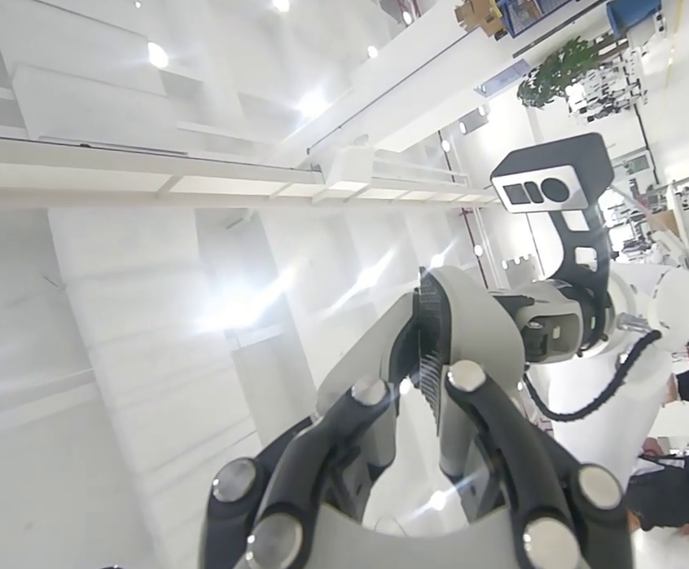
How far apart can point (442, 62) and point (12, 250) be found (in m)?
5.318

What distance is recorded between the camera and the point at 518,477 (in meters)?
0.063

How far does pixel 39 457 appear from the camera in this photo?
13.652ft

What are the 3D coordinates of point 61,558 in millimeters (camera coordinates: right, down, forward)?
(-2662, 2676, 4133)

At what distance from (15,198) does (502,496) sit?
494.4 centimetres

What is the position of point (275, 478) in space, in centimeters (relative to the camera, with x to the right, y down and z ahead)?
(-1.2, 3.8, 7.4)

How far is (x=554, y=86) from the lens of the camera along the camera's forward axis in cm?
458.0

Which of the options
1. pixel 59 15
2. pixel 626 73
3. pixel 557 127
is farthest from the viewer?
pixel 557 127

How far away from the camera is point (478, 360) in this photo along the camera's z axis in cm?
9.0

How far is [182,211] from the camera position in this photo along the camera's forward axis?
4.896m

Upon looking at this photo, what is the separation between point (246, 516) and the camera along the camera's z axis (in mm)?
72

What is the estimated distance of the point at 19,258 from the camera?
433.7 centimetres

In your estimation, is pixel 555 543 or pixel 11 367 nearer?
pixel 555 543

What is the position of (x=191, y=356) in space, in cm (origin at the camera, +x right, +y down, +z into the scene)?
(-173.9, 86.6, 476.6)

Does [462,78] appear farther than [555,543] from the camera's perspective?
Yes

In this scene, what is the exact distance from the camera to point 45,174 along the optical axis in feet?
12.367

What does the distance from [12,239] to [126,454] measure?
2429mm

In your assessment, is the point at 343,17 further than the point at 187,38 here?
Yes

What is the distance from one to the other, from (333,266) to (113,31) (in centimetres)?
352.4

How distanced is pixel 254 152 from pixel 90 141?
1.679 meters

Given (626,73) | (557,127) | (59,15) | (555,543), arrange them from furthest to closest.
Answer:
(557,127) → (626,73) → (59,15) → (555,543)

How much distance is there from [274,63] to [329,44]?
45.02 inches

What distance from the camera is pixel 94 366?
172.09 inches
